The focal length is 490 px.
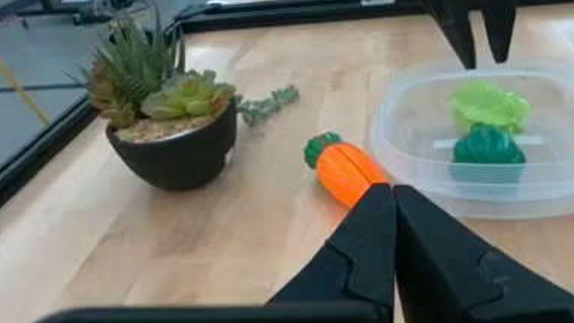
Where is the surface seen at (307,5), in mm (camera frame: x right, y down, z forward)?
(32, -245, 747)

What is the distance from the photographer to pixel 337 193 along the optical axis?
0.344 meters

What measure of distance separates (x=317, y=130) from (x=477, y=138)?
0.174 m

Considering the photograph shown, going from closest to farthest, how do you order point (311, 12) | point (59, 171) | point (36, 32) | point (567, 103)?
point (567, 103), point (59, 171), point (311, 12), point (36, 32)

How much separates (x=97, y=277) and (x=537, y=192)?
0.956 ft

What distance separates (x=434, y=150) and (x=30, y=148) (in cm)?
37.6

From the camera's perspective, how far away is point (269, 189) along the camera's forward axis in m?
0.392

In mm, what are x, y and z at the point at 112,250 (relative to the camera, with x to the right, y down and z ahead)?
(-121, 62, 367)

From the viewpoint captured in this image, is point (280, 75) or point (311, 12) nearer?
point (280, 75)

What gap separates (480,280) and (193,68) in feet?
2.025

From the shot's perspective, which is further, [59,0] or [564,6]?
[59,0]

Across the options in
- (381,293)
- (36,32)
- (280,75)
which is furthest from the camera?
(36,32)

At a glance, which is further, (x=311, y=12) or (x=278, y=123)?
(x=311, y=12)

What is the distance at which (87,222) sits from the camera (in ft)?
1.323

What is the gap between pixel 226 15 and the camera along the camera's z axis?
2.527 feet

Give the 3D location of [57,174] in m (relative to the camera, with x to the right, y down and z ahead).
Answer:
(-0.209, 0.010, 0.477)

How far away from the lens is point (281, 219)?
359 millimetres

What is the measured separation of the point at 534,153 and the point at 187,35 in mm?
573

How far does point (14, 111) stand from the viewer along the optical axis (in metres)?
2.910

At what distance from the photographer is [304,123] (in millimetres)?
471

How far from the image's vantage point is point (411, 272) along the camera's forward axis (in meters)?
0.084

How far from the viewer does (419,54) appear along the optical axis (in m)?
0.563
